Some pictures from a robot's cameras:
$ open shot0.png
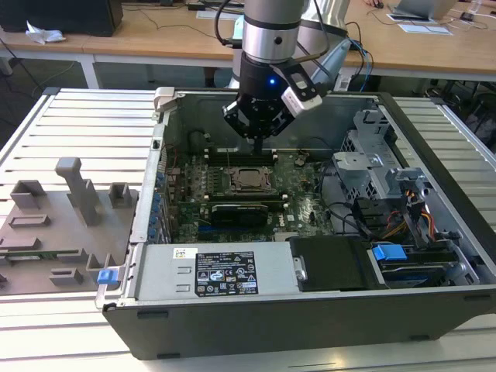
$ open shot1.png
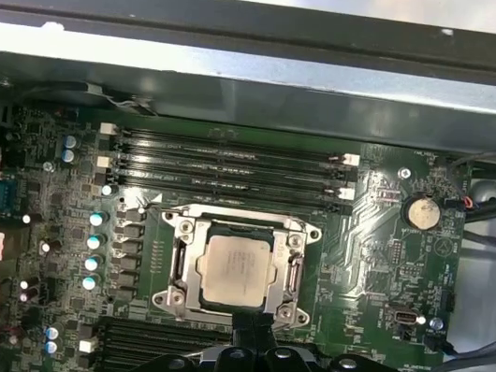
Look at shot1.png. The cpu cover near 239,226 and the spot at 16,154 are 0.149m apart.
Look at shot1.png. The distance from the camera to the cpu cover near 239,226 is 0.236m.
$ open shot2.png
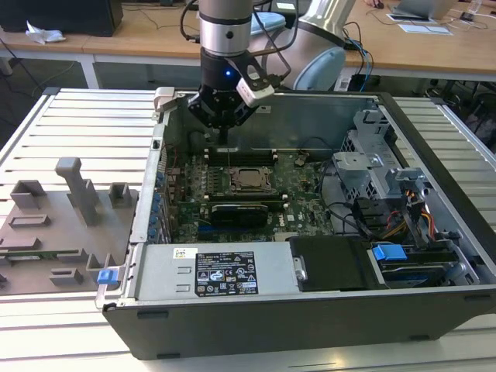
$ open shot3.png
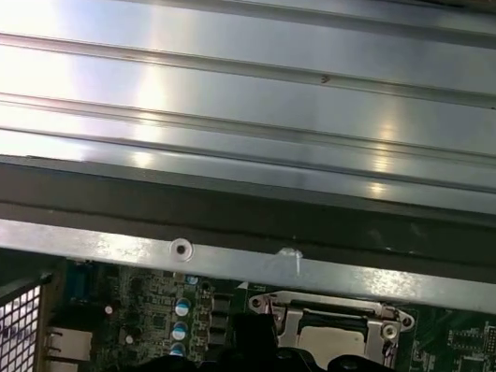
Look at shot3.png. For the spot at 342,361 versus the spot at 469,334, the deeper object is the spot at 469,334.
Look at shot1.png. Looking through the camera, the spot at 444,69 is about 0.091m away.
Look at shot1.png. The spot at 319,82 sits 0.090m from the camera.
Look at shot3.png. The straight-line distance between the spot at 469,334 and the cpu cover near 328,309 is 0.091m.
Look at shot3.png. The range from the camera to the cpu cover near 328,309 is 0.229m.
